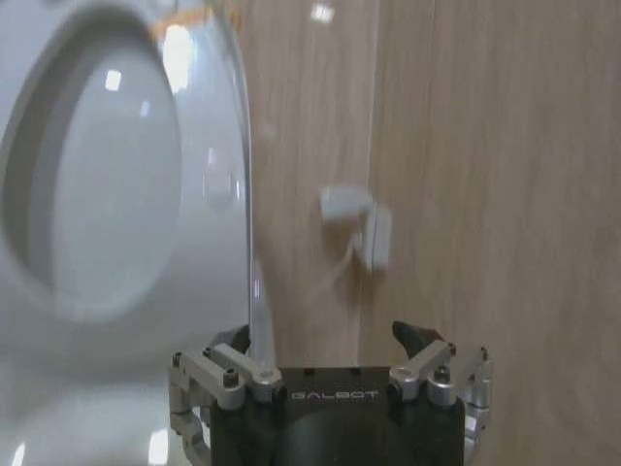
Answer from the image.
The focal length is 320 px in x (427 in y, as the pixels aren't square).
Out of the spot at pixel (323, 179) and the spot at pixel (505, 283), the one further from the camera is the spot at pixel (323, 179).
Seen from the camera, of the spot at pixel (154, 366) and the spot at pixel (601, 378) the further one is the spot at pixel (154, 366).
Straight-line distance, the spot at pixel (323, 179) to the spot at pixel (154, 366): 48.0 cm.
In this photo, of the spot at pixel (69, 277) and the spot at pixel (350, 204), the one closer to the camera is the spot at pixel (69, 277).
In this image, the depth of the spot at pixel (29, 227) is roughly 37.4 cm.
